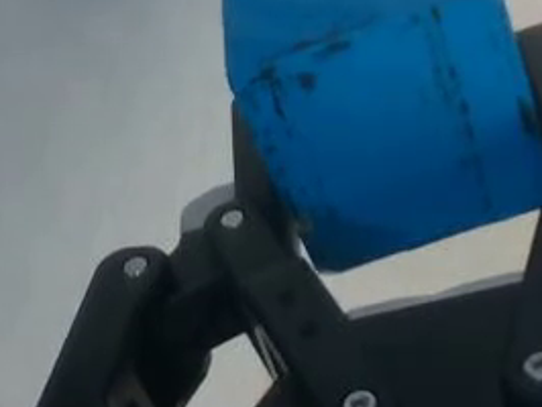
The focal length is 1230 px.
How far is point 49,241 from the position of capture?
1.324ft

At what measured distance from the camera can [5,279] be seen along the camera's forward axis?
41.0cm

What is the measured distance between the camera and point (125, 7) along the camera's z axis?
364mm

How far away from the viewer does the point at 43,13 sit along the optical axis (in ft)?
1.190

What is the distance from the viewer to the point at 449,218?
20.0cm

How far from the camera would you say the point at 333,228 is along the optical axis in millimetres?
201

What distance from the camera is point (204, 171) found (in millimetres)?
395

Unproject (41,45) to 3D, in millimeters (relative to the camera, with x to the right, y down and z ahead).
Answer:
(-67, -46, 368)

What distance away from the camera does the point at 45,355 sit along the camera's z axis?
16.88 inches

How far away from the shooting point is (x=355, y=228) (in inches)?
7.92
